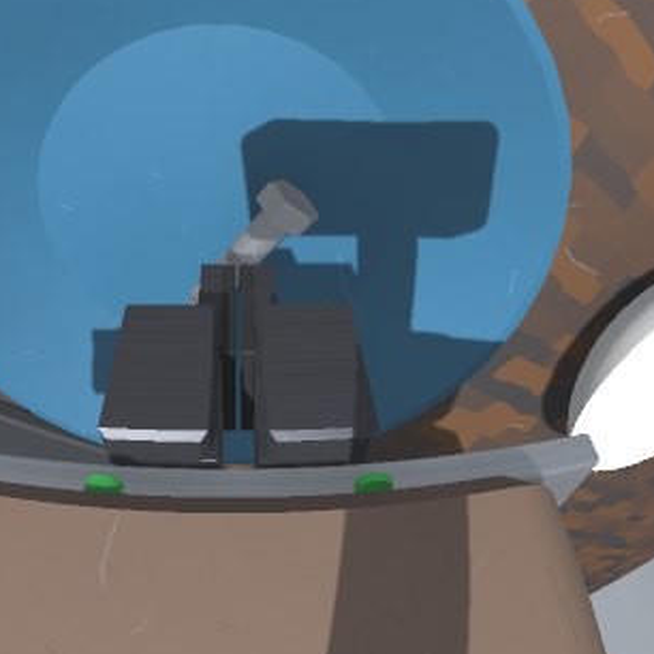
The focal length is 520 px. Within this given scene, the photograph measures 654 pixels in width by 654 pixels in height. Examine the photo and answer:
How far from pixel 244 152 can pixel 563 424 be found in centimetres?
18.5

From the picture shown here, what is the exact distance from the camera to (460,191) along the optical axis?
11.6 cm

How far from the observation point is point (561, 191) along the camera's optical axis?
10.4cm

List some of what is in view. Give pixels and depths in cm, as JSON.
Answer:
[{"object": "plate", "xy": [208, 84], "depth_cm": 9.6}, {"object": "bolt", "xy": [268, 227], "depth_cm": 11.2}]

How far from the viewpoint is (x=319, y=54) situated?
0.096 metres

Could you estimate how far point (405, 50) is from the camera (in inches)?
3.61

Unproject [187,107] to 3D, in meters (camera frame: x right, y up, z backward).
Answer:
(-0.029, 0.046, -0.099)

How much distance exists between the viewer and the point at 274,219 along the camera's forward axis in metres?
0.107

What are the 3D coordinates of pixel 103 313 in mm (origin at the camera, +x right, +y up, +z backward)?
(-62, 3, -134)

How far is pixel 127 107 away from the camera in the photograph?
97 mm

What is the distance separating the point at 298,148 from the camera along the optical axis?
110mm

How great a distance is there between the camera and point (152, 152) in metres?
0.105
